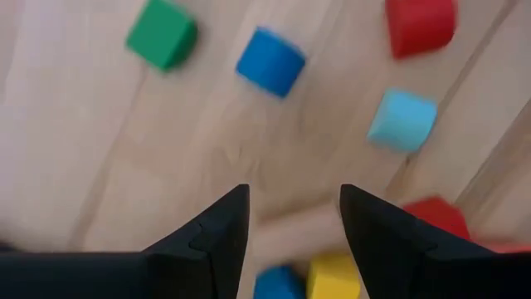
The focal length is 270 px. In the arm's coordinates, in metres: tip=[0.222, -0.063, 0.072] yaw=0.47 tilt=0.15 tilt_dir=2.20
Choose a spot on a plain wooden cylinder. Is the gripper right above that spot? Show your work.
Plain wooden cylinder: at (289, 237)
Where the gripper would land: (285, 156)
Gap right in the image ≈ 0.002 m
Gap up in the image ≈ -0.053 m
Image right, in the arm's axes = (cos(yaw), sin(yaw)) = (cos(0.47), sin(0.47)) = (0.892, 0.453)
Image up, in the arm's axes = (-sin(yaw), cos(yaw)) = (-0.453, 0.892)
Move = gap right × image right + gap up × image up = 0.002 × (0.892, 0.453) + (-0.053) × (-0.453, 0.892) = (0.026, -0.046) m
Target = tip + move = (0.222, -0.063) + (0.026, -0.046) = (0.248, -0.109) m
Distance to move = √(0.026² + (-0.046)²) = 0.053 m
Lined up (within 0.02 m)? 0.053 ≥ 0.02, so no
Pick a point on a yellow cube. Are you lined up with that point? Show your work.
Yellow cube: at (333, 276)
Where the gripper would land: (285, 156)
Gap right in the image ≈ 0.031 m
Gap up in the image ≈ -0.075 m
Image right, in the arm's axes = (cos(yaw), sin(yaw)) = (cos(0.47), sin(0.47)) = (0.892, 0.453)
Image up, in the arm's axes = (-sin(yaw), cos(yaw)) = (-0.453, 0.892)
Move = gap right × image right + gap up × image up = 0.031 × (0.892, 0.453) + (-0.075) × (-0.453, 0.892) = (0.062, -0.053) m
Target = tip + move = (0.222, -0.063) + (0.062, -0.053) = (0.284, -0.116) m
Distance to move = √(0.062² + (-0.053)²) = 0.082 m
Lined up (within 0.02 m)? 0.082 ≥ 0.02, so no
